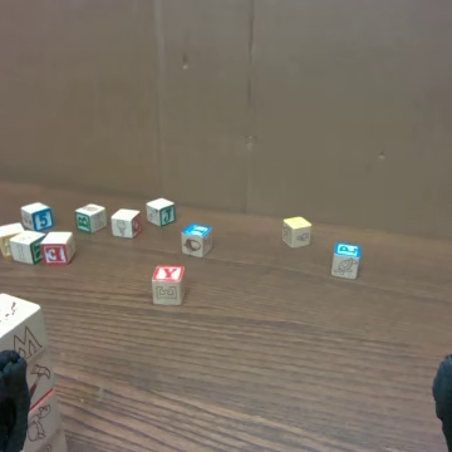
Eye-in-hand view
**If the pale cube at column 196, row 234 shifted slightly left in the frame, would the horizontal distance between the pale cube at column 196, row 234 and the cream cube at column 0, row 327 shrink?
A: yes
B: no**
A

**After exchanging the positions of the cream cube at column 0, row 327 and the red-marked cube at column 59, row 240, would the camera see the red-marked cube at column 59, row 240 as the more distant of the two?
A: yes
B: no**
B

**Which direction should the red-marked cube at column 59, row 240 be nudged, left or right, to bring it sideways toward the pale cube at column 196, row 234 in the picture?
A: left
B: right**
B

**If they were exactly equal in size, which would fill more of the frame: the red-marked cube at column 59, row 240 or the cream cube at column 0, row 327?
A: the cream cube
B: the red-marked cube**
A

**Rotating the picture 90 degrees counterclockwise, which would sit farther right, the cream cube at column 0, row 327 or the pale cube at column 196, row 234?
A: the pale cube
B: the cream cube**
B

